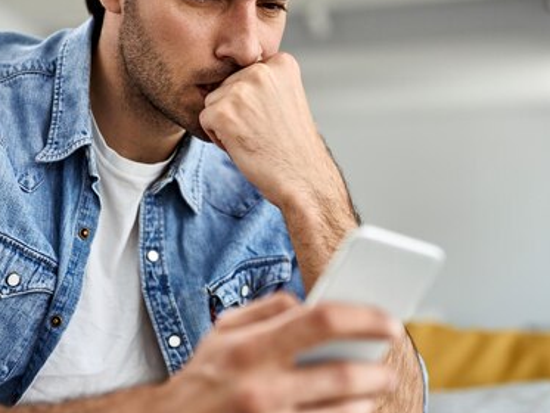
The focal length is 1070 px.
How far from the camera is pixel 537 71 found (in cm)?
794

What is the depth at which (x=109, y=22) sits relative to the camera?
1.40m

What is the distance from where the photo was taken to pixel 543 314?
382 inches

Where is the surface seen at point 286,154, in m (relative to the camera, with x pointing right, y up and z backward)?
(0.01, 0.06, -1.19)

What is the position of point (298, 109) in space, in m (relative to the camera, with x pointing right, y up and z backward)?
(0.03, 0.11, -1.25)

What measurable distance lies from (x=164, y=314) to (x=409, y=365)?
0.29 metres

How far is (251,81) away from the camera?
1.22 meters

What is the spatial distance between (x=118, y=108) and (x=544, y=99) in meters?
8.51

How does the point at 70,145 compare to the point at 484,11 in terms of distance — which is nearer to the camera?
the point at 70,145

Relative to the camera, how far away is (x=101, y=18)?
146cm

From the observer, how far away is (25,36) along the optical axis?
1.37 m

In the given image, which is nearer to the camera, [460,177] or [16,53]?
[16,53]

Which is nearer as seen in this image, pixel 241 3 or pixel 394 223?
pixel 241 3

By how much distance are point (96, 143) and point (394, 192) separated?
8888mm

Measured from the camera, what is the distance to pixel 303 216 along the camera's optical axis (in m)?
1.15

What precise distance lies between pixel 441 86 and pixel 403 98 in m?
0.67

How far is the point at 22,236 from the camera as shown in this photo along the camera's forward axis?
119 cm

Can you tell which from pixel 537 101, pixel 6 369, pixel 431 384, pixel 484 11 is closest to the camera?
pixel 6 369

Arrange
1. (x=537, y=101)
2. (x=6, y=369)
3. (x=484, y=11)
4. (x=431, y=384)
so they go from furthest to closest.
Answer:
(x=537, y=101)
(x=484, y=11)
(x=431, y=384)
(x=6, y=369)

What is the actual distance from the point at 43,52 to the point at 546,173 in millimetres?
8802

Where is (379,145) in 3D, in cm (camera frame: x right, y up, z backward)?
(99, 58, -1013)

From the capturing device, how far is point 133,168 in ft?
4.40

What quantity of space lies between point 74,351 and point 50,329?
0.04 metres
